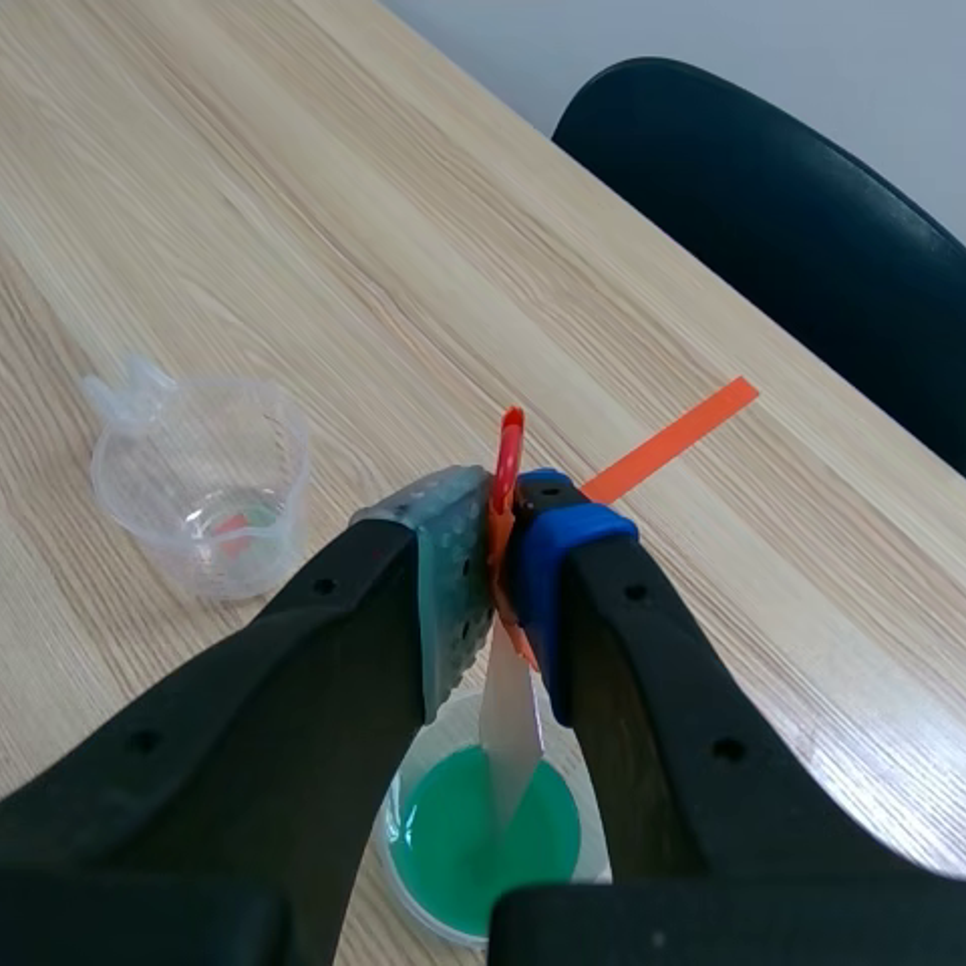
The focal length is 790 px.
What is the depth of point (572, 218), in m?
0.613
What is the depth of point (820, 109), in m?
0.979
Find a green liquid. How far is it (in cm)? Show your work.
Pixel: (455, 864)
Opposite edges: (405, 887), (562, 781)
Size in the image = sqrt((562 - 405)^2 + (887 - 781)^2) = 189 px
Real size ≈ 8.2 cm
Distance = focal length * real size / size in the image = 790 * 8.2 / 189 = 34.3 cm
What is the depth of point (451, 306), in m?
0.544
